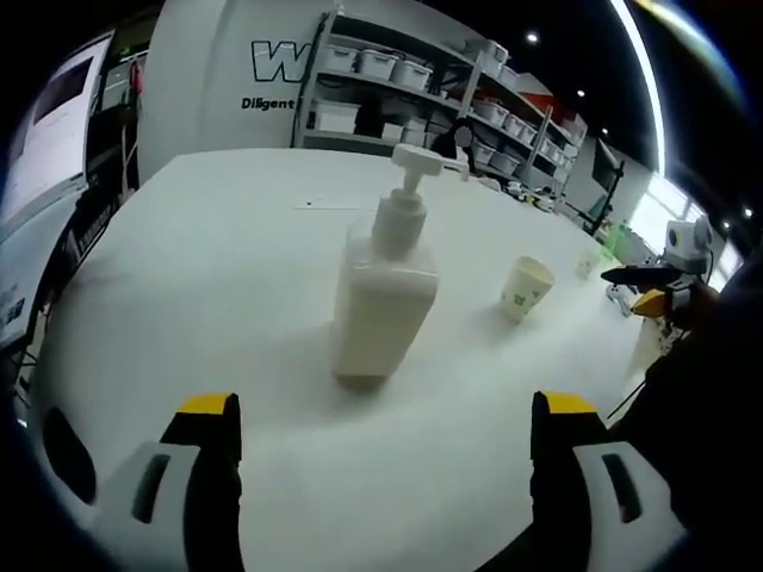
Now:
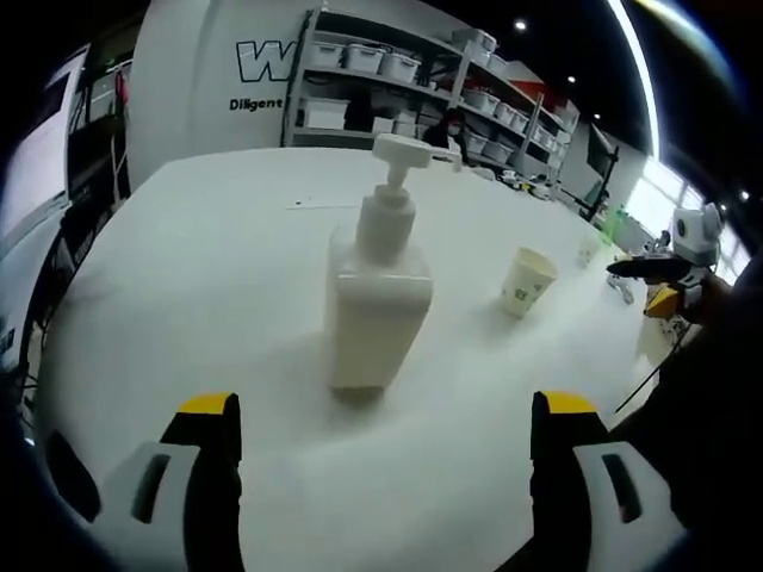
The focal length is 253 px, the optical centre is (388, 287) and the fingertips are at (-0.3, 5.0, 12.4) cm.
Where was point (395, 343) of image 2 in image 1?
[401, 333]
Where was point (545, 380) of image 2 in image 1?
[543, 383]
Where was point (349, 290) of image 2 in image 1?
[363, 280]
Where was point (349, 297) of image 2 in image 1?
[363, 286]
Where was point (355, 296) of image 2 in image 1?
[368, 285]
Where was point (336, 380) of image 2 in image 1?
[342, 367]
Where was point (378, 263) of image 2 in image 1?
[390, 257]
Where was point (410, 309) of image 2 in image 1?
[417, 300]
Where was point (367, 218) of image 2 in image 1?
[383, 217]
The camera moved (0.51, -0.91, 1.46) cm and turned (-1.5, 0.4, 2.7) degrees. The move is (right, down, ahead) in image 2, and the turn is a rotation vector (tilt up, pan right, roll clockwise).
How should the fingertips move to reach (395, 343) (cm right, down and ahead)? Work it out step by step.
In image 1: (401, 333)
Lens distortion: small
Without the rotation = (401, 333) rotated by (1.5, -0.4, -2.7) degrees = (401, 326)
Disparity in y = 326 - 343 = -17 px
Pixels from centre = 326 - 287 = 39 px
Depth = (focal length * move down - pixels from centre * move ahead) / disparity = (253 * (-0.91) - 39 * 1.46) / (-17) = (-230.23 - 56.94) / (-17) = -287.17 / (-17) = 16.9 cm
Right of the camera = (x - centre x) * depth / focal length = (395 - 388) * 16.9 / 253 = 0.5 cm
Down from the camera = (y - centre y) * depth / focal length = (343 - 287) * 16.9 / 253 = 3.7 cm
From the fingertips = (right, down, depth) - fingertips = (0.5, 3.7, 16.9) - (-0.3, 5.0, 12.4) = (0.8, -1.3, 4.5) cm
Between the fingers? no
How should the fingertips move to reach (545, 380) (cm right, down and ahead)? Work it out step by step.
In image 1: (543, 383)
Lens distortion: too large to triangulate
Depth by eye ~ 26.8 cm
Right of the camera ~ 20.6 cm
Down from the camera ~ 12.2 cm
From the fingertips = (right, down, depth) - fingertips = (20.6, 12.2, 26.8) - (-0.3, 5.0, 12.4) = (20.9, 7.2, 14.4) cm
Between the fingers? no
